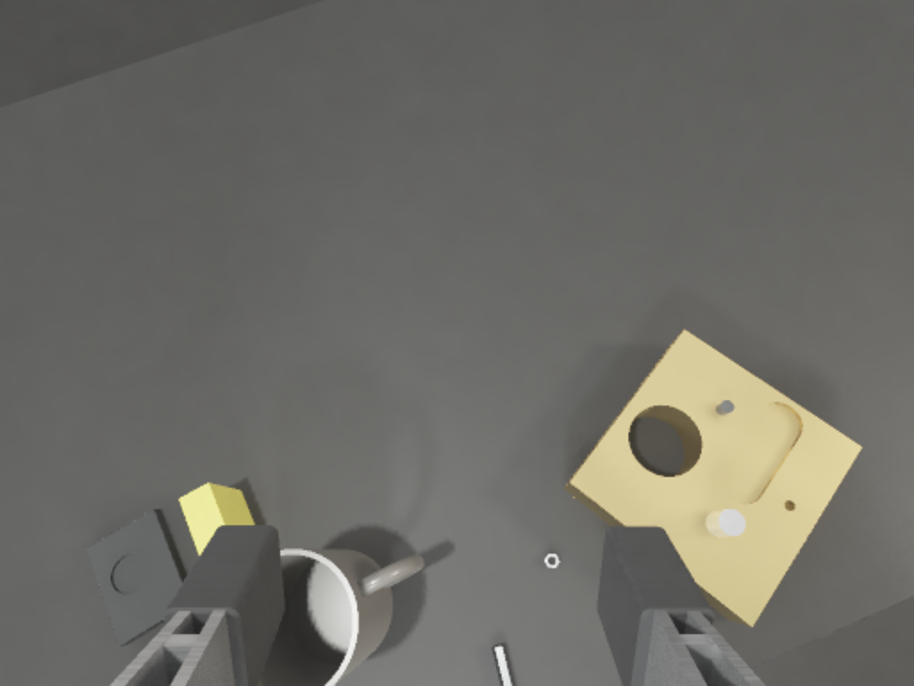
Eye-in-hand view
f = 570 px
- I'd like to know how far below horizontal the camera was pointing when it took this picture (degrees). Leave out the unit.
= 70
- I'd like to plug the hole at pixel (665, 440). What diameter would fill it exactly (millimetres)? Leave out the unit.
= 52
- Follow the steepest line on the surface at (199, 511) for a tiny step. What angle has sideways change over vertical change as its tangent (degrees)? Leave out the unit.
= 90
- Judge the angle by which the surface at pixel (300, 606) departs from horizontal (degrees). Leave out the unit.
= 0
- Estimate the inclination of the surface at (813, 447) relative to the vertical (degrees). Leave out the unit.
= 90
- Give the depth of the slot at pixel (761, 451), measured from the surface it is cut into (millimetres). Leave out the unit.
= 5
